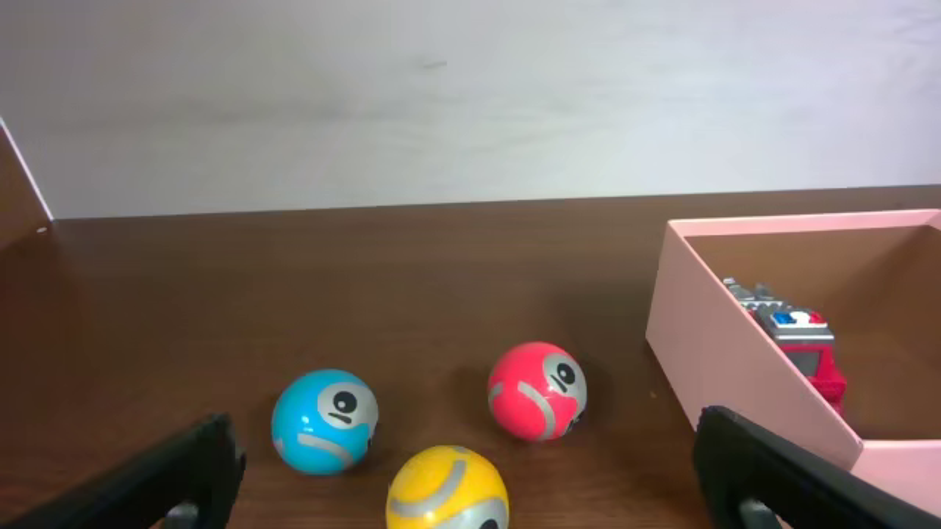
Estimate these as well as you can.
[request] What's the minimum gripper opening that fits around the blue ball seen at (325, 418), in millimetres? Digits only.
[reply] 56
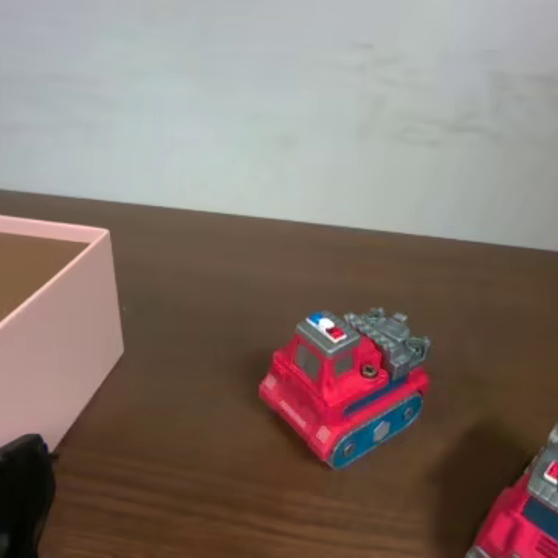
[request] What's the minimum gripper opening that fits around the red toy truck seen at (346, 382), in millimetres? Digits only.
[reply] 99
